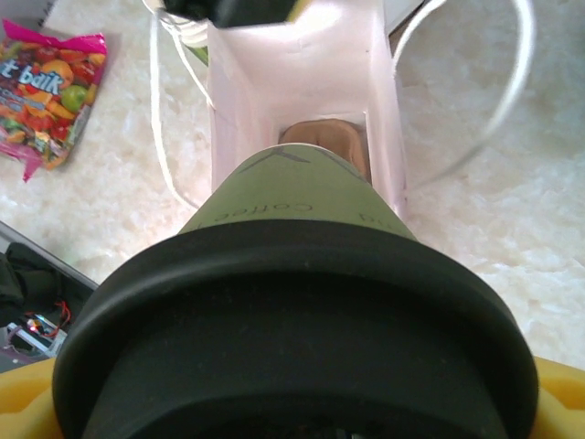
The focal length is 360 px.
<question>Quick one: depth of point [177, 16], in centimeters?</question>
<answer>About 16.3 centimeters.</answer>
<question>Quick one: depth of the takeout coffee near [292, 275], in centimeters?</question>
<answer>About 6.0 centimeters.</answer>
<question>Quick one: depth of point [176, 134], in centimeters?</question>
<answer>About 53.2 centimeters.</answer>
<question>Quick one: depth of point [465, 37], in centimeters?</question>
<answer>About 46.6 centimeters.</answer>
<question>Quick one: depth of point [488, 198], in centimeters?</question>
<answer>About 43.7 centimeters.</answer>
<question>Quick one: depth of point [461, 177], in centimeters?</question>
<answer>About 44.7 centimeters.</answer>
